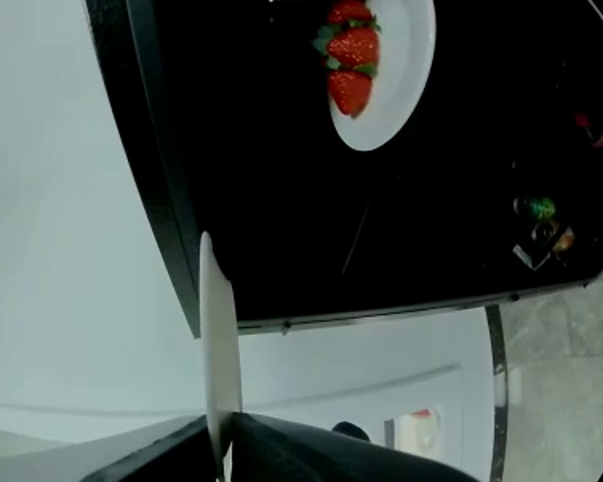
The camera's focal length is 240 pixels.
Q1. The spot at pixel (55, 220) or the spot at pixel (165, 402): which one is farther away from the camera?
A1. the spot at pixel (55, 220)

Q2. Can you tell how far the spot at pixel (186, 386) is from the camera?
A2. roughly 52.0 centimeters

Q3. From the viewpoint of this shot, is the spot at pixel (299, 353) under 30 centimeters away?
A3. no

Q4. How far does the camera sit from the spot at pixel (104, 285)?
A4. roughly 57.0 centimeters

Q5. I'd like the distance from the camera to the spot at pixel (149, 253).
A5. roughly 64.5 centimeters

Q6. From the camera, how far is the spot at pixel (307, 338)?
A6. roughly 66.0 centimeters

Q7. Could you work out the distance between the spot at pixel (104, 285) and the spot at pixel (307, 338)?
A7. roughly 64.8 centimeters

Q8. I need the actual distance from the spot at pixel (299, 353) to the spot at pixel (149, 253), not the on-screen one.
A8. roughly 54.7 centimeters

